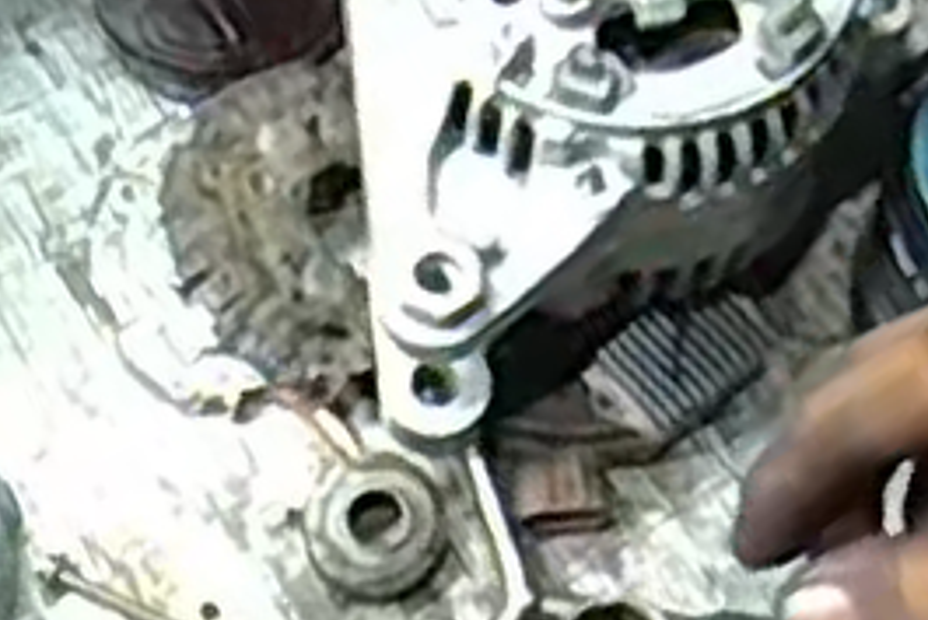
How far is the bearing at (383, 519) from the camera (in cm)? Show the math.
Edge pixels: (378, 453), (378, 605)
Physical span ≈ 4.0 cm
Span in pixels = 605 - 453 = 152 px
Focal length ≈ 2050 px
Distance from the camera = focal length · physical span / span in pixels = 2050 · 4.0 / 152 = 53.9 cm
